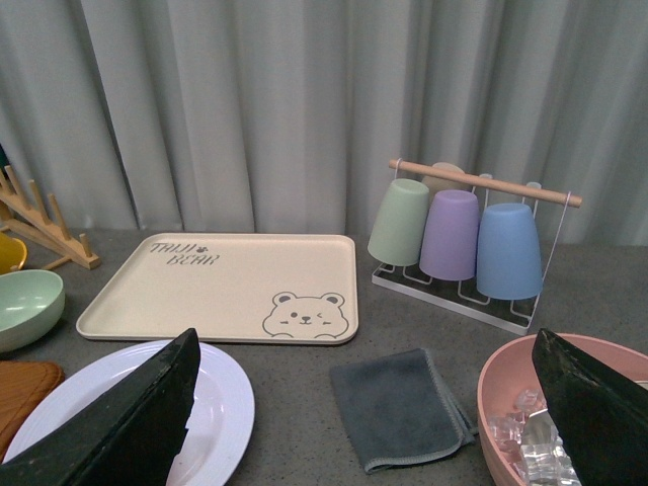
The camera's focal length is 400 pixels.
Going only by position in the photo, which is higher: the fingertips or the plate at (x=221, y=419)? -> In the photo, the fingertips appear higher than the plate at (x=221, y=419).
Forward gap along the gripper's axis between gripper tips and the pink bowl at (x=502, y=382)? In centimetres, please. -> About 19.5cm.
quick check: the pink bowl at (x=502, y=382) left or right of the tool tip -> For the pink bowl at (x=502, y=382), it's right.
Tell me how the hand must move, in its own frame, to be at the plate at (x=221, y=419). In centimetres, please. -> It's 11.2cm to the left, 28.1cm down and 18.6cm forward.
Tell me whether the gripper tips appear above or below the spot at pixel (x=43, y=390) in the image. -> The gripper tips appear above the spot at pixel (x=43, y=390) in the image.
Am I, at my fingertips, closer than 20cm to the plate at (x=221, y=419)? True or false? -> false
